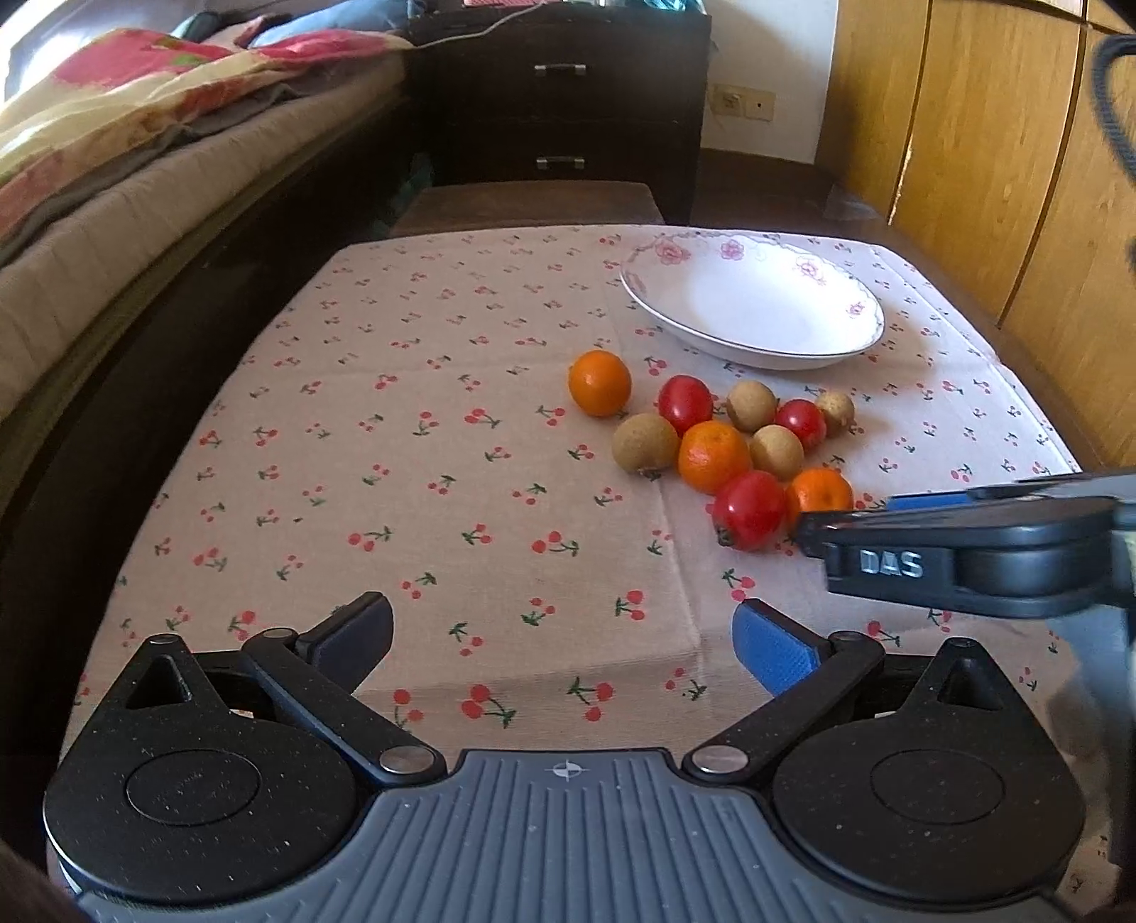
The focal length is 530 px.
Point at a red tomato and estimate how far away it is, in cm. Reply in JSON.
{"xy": [747, 510], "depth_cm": 20.8}
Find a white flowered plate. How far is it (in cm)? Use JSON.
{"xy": [747, 299], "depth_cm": 36.3}
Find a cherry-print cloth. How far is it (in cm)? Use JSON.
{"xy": [400, 440], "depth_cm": 26.5}
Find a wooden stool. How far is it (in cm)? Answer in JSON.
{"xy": [530, 203], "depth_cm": 51.6}
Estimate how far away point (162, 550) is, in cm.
20.6
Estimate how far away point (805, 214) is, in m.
1.212
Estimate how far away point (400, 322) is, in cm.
34.7
